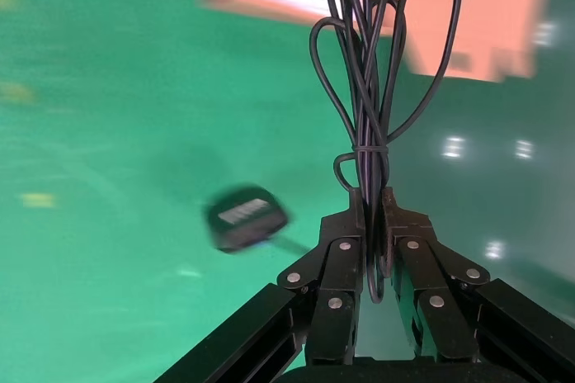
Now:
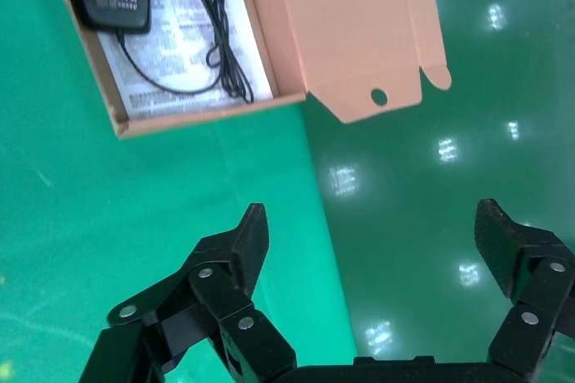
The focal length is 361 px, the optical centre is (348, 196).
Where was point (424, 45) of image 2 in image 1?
[503, 25]
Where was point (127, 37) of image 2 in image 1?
out of view
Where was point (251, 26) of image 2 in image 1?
out of view
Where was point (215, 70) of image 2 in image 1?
out of view
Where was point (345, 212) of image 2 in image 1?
hidden
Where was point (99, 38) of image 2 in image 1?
out of view
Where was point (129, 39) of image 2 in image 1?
out of view
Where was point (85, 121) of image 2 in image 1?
out of view
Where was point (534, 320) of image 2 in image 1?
on the gripper
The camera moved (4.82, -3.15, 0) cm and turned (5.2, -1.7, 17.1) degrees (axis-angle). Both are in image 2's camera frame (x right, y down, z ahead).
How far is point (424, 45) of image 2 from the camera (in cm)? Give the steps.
Same point in image 1: (503, 25)
Lens distortion: small
With the camera's turn undone = (503, 25) rotated by (-5.2, 1.7, -17.1) degrees = (458, 24)
Disparity in x = 458 − 424 = 34 px
Pixels from centre = 458 − 348 = 110 px
Depth = (focal length × move right − pixels from centre × move ahead) / disparity = (361 × 4.82 − 110 × 0) / 34 = (1740.02 − 0) / 34 = 1740.02 / 34 = 51.2 cm
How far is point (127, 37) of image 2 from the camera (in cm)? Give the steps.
Same point in image 1: out of view, so can't triangulate
Depth by eye ≈ 32.6 cm
